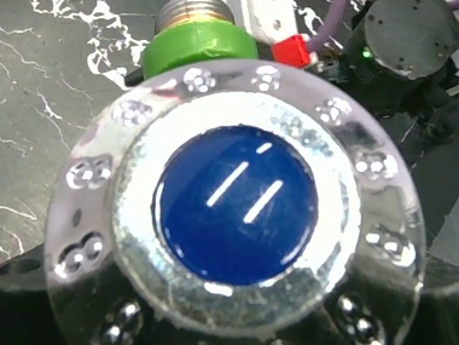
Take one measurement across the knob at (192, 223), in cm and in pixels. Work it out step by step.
Actual span ≈ 5.0 cm
Endpoints: (47, 223), (422, 223)
Apparent span = 422 - 47 = 375 px
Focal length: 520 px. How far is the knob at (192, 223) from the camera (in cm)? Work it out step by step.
Depth = focal length * actual span / apparent span = 520 * 5.0 / 375 = 6.9 cm
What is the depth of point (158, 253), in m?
0.06
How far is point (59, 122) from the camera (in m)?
0.43
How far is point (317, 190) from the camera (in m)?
0.07
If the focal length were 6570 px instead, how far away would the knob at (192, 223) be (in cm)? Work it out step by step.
Depth = focal length * actual span / apparent span = 6570 * 5.0 / 375 = 87.6 cm
